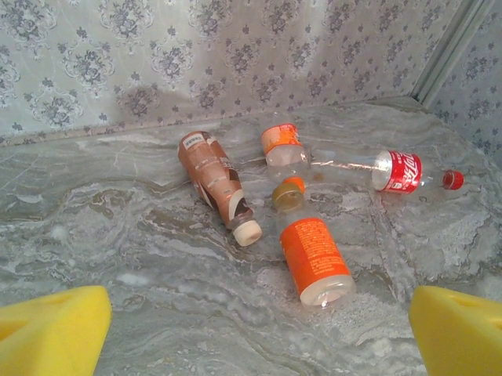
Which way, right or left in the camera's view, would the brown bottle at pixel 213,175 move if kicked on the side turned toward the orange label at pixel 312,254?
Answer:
left
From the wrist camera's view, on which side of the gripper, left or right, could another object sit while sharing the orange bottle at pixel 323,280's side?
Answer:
right
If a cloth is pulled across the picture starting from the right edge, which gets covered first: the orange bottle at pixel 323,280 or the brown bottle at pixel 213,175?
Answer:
the orange bottle
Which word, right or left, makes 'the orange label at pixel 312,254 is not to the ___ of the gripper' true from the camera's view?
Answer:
left
